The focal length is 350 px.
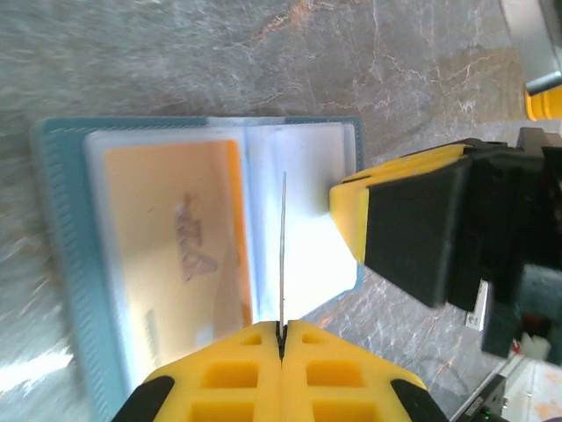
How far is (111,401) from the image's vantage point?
0.425 ft

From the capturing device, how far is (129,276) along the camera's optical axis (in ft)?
0.418

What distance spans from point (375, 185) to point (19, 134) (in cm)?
12.2

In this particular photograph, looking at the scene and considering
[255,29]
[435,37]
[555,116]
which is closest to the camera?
[255,29]

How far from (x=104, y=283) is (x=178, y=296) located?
30mm

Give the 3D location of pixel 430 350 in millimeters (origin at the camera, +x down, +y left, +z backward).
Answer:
(128, -143, -318)

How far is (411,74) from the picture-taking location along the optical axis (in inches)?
9.17

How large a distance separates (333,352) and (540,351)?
0.083 meters

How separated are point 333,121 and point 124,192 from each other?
0.115m

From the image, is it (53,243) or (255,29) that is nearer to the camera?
(53,243)

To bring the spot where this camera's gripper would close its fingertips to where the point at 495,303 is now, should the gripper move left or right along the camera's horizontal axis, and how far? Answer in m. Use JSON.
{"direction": "right", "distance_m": 0.072}

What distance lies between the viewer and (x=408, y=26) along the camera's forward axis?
8.80 inches

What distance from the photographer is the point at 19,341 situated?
0.108 m

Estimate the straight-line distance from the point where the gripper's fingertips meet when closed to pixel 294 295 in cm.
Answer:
8.4

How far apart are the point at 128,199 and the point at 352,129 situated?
131 mm

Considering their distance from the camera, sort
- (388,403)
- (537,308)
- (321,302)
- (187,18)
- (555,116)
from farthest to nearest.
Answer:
(555,116) > (321,302) > (187,18) > (537,308) > (388,403)

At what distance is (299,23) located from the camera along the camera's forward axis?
164 mm

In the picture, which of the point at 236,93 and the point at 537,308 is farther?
the point at 236,93

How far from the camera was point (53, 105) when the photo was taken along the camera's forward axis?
10.5 centimetres

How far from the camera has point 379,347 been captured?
0.256m

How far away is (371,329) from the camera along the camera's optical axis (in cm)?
24.5

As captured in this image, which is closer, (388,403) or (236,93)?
(388,403)

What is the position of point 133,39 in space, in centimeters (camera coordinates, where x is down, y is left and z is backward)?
(-5.9, 4.9, -11.7)

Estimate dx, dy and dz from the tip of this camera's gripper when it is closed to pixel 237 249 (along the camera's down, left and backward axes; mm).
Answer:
(-18, 19, -61)

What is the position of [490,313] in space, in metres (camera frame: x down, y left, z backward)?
(0.035, -0.073, -0.117)

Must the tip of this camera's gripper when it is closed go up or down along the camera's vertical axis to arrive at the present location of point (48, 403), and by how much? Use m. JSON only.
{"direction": "down", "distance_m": 0.030}

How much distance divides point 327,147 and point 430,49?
13.3 centimetres
